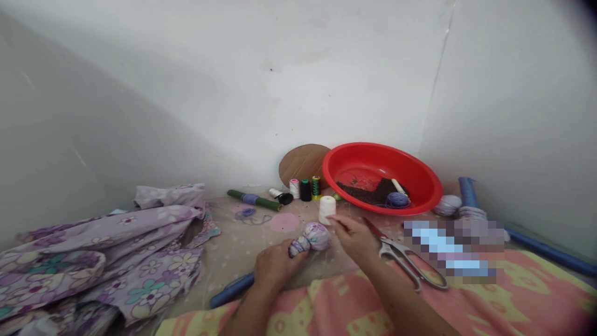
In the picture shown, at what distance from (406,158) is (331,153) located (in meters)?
0.30

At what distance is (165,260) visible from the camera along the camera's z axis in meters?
0.32

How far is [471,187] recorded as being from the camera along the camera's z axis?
44.9 cm

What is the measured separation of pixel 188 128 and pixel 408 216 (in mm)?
873

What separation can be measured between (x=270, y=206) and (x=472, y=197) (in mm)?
630

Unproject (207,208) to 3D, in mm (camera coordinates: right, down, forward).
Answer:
(-342, 220, 581)

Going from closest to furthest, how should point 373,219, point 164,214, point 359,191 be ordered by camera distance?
point 164,214, point 373,219, point 359,191

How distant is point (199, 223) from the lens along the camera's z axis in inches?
19.19

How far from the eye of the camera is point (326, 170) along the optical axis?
1.658 feet

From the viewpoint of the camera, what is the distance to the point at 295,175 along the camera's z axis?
0.62 metres

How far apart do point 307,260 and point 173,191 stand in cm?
41.6

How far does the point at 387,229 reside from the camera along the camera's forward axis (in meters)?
0.42

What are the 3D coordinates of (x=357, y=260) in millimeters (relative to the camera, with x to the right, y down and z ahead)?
(111, 217, 253)

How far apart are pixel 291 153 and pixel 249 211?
0.33 m

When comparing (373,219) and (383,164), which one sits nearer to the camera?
(373,219)

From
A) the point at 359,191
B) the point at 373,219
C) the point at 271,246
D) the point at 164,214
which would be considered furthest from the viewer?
the point at 359,191

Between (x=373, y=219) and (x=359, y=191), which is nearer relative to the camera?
(x=373, y=219)

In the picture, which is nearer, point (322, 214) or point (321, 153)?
point (322, 214)

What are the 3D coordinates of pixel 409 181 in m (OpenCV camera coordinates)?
(0.454, 0.078, 0.572)

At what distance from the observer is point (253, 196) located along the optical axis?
1.908ft

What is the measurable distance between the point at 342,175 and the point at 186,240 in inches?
24.47

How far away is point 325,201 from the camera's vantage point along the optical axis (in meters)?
0.41

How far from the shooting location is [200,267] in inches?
13.21
